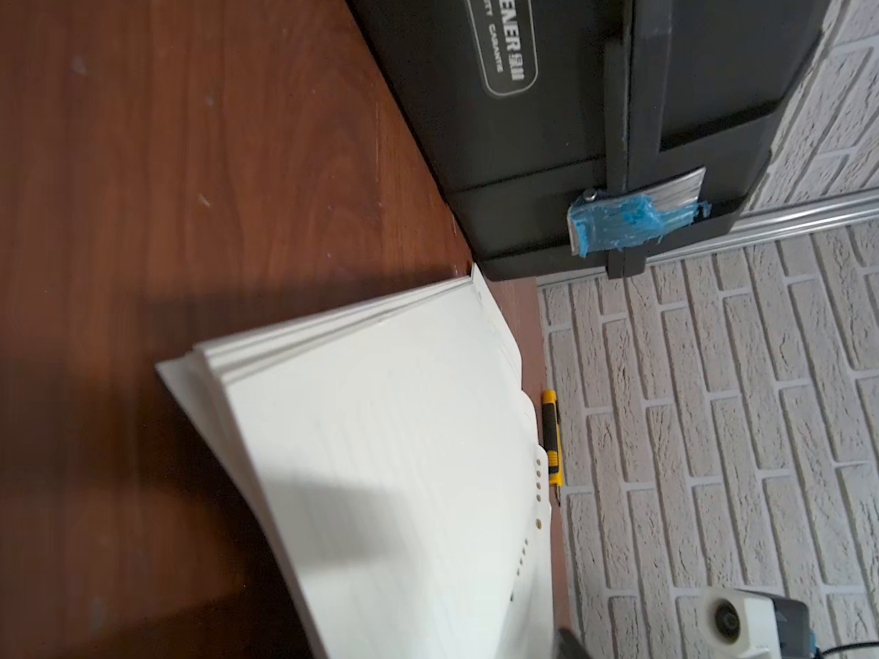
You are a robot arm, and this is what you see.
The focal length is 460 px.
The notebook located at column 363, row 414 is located 2 in from the end effector's fingertips.
